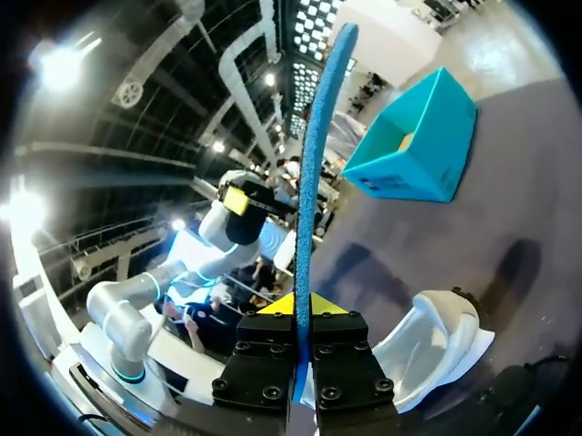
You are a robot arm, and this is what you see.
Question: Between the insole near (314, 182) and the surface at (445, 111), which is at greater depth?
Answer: surface at (445, 111)

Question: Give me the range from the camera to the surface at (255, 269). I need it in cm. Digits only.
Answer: 376.1

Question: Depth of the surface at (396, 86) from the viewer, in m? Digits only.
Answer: 4.200

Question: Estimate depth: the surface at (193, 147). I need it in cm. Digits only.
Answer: 499.6

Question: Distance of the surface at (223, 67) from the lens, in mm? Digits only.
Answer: 3605

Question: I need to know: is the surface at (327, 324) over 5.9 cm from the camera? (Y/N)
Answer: Y.

